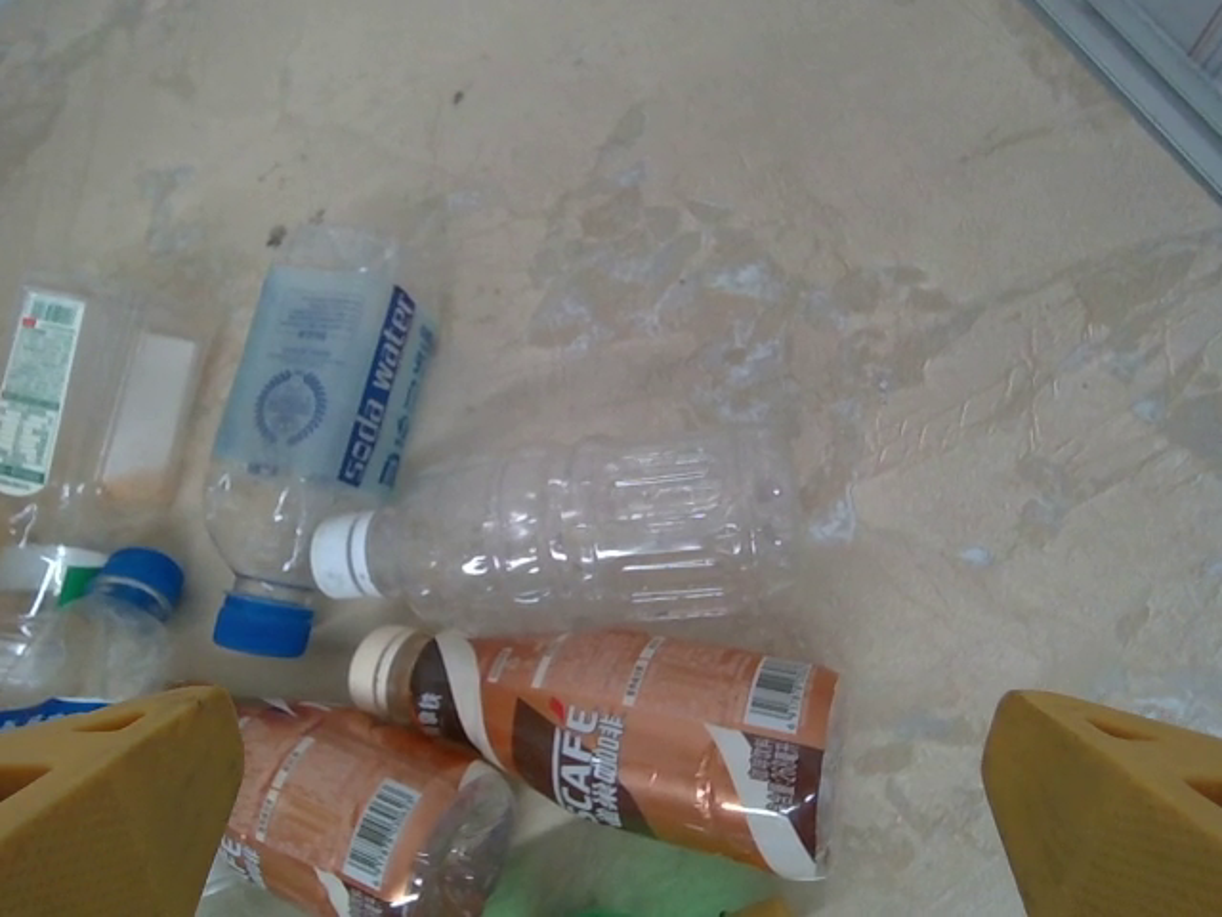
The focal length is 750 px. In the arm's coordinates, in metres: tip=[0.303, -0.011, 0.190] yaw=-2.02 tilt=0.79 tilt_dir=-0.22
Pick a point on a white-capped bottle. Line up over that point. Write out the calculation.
White-capped bottle: pixel (596, 530)
Going straight down, the gripper lands at: (712, 703)
Offset right in the image ≈ -0.032 m
Offset up in the image ≈ 0.048 m
Image right, in the arm's axes = (cos(yaw), sin(yaw)) = (cos(-2.02), sin(-2.02)) = (-0.434, -0.901)
Image up, in the arm's axes = (-sin(yaw), cos(yaw)) = (0.901, -0.434)
Move = offset right * image right + offset up * image up = -0.032 * (-0.434, -0.901) + 0.048 * (0.901, -0.434) = (0.057, 0.008) m
Target = tip + move = (0.303, -0.011) + (0.057, 0.008) = (0.360, -0.003) m
Length of the move = sqrt(0.057^2 + 0.008^2) = 0.058 m
Lined up to begin with (within 0.02 m)? 0.058 >= 0.02, so no
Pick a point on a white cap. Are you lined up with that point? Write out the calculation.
White cap: pixel (337, 549)
Going straight down, the gripper lands at: (712, 703)
Offset right in the image ≈ -0.127 m
Offset up in the image ≈ 0.047 m
Image right, in the arm's axes = (cos(yaw), sin(yaw)) = (cos(-2.02), sin(-2.02)) = (-0.434, -0.901)
Image up, in the arm's axes = (-sin(yaw), cos(yaw)) = (0.901, -0.434)
Move = offset right * image right + offset up * image up = -0.127 * (-0.434, -0.901) + 0.047 * (0.901, -0.434) = (0.097, 0.094) m
Target = tip + move = (0.303, -0.011) + (0.097, 0.094) = (0.400, 0.083) m
Length of the move = sqrt(0.097^2 + 0.094^2) = 0.135 m
Lined up (within 0.02 m)? 0.135 >= 0.02, so no
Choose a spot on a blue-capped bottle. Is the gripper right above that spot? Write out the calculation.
Blue-capped bottle: pixel (312, 440)
Going straight down, the gripper lands at: (712, 703)
Offset right in the image ≈ -0.137 m
Offset up in the image ≈ 0.085 m
Image right, in the arm's axes = (cos(yaw), sin(yaw)) = (cos(-2.02), sin(-2.02)) = (-0.434, -0.901)
Image up, in the arm's axes = (-sin(yaw), cos(yaw)) = (0.901, -0.434)
Move = offset right * image right + offset up * image up = -0.137 * (-0.434, -0.901) + 0.085 * (0.901, -0.434) = (0.136, 0.087) m
Target = tip + move = (0.303, -0.011) + (0.136, 0.087) = (0.439, 0.076) m
Length of the move = sqrt(0.136^2 + 0.087^2) = 0.161 m
Lined up (within 0.02 m)? 0.161 >= 0.02, so no
